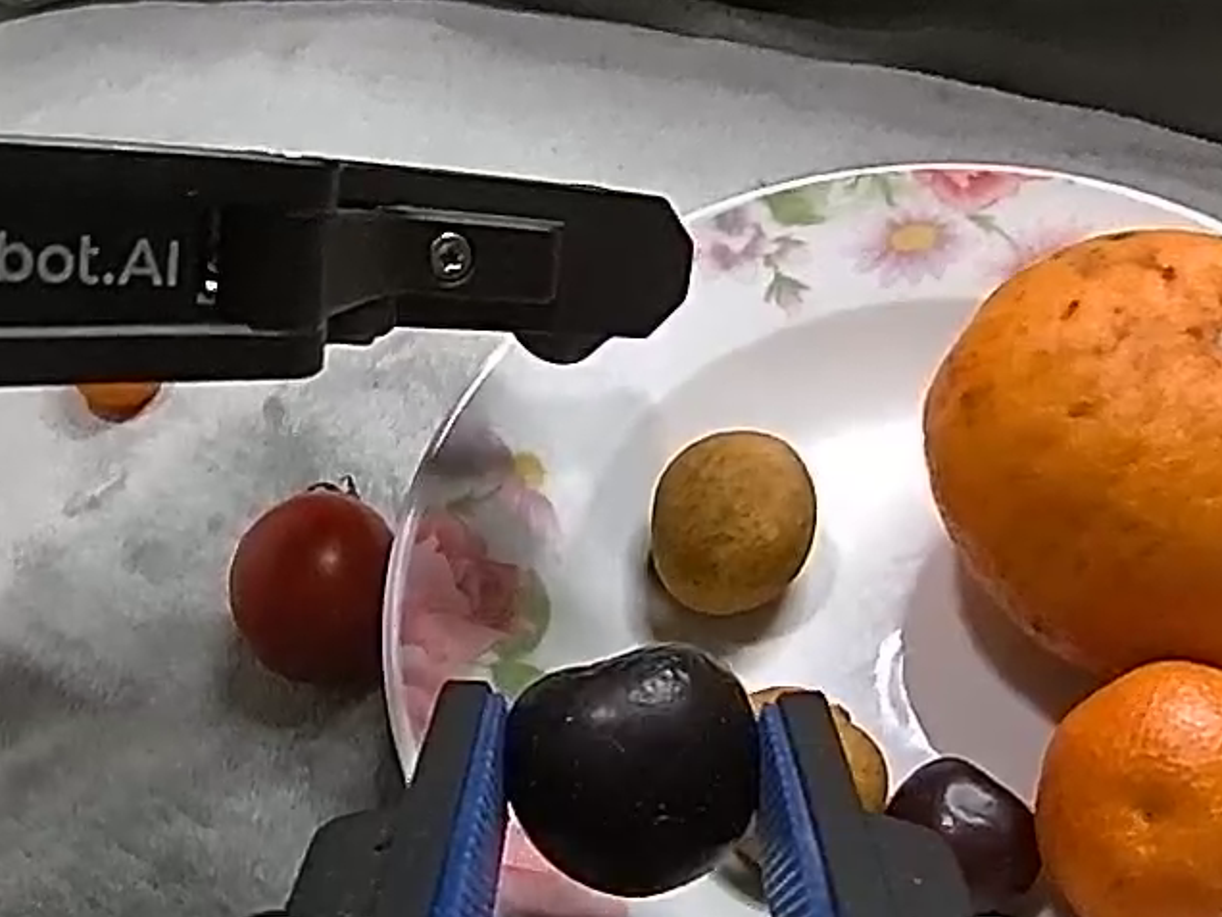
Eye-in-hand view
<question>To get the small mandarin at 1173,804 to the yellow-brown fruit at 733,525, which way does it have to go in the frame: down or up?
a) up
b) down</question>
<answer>a) up</answer>
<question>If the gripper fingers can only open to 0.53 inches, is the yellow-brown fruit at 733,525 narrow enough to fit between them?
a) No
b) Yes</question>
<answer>a) No</answer>
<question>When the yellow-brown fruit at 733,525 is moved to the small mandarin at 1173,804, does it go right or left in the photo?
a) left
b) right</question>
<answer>b) right</answer>
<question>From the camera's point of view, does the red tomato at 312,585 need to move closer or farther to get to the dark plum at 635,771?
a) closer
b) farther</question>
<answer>a) closer</answer>
